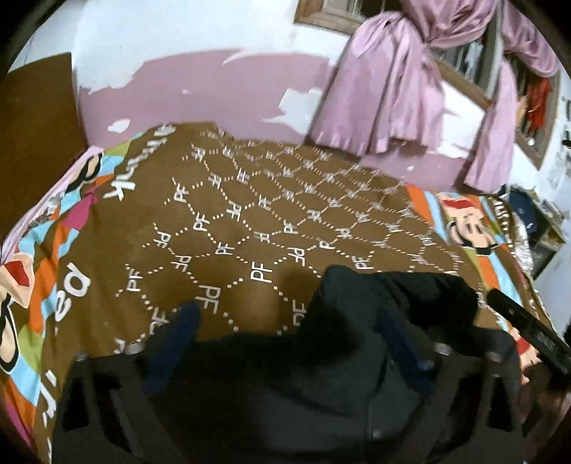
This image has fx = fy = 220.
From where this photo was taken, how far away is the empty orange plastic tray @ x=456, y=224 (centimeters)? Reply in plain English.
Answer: I don't see an empty orange plastic tray.
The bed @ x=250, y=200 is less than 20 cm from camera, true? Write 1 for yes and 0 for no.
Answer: 0
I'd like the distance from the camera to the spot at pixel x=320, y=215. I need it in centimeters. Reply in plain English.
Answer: Looks like 41.9 cm.
